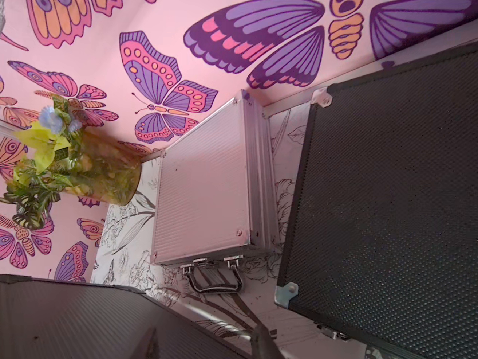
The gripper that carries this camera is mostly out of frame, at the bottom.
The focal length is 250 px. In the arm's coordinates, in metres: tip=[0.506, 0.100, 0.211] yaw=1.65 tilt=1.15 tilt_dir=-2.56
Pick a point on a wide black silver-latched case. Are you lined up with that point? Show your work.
Wide black silver-latched case: at (428, 194)
Going straight down, the gripper lands at: (344, 339)
Error right in the image ≈ 0.075 m
Error up in the image ≈ 0.081 m
Image right, in the arm's axes = (cos(yaw), sin(yaw)) = (cos(1.65), sin(1.65)) = (-0.079, 0.997)
Image up, in the arm's axes = (-sin(yaw), cos(yaw)) = (-0.997, -0.079)
Move = error right × image right + error up × image up = 0.075 × (-0.079, 0.997) + 0.081 × (-0.997, -0.079) = (-0.087, 0.068) m
Target = tip + move = (0.506, 0.100) + (-0.087, 0.068) = (0.419, 0.168) m
Length of the move = √((-0.087)² + 0.068²) = 0.110 m
Lined up (within 0.02 m)? 0.110 ≥ 0.02, so no
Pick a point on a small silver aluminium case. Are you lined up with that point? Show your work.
Small silver aluminium case: at (201, 187)
Going straight down, the gripper lands at: (344, 339)
Error right in the image ≈ -0.151 m
Error up in the image ≈ 0.176 m
Image right, in the arm's axes = (cos(yaw), sin(yaw)) = (cos(1.65), sin(1.65)) = (-0.079, 0.997)
Image up, in the arm's axes = (-sin(yaw), cos(yaw)) = (-0.997, -0.079)
Move = error right × image right + error up × image up = -0.151 × (-0.079, 0.997) + 0.176 × (-0.997, -0.079) = (-0.164, -0.164) m
Target = tip + move = (0.506, 0.100) + (-0.164, -0.164) = (0.342, -0.064) m
Length of the move = √((-0.164)² + (-0.164)²) = 0.232 m
Lined up (within 0.02 m)? 0.232 ≥ 0.02, so no
